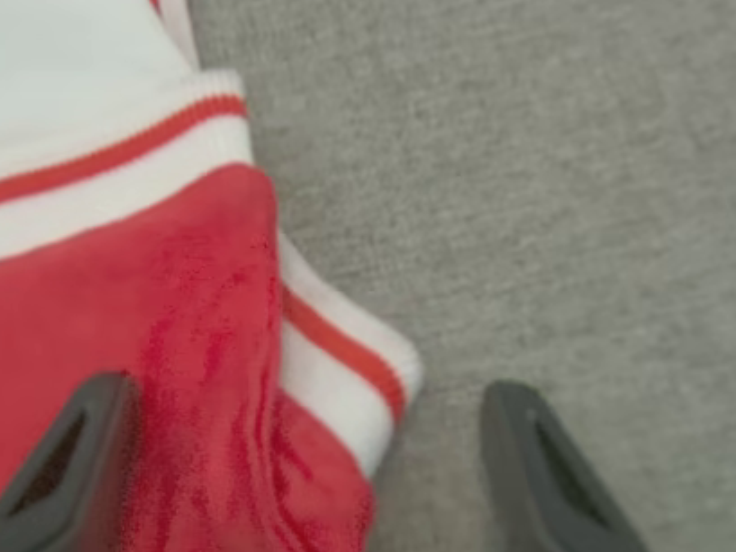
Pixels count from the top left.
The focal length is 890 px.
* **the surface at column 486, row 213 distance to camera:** 120 millimetres
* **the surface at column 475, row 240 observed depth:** 118 millimetres
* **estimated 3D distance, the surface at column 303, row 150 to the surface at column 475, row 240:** 29 millimetres
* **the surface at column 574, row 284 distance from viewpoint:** 114 millimetres
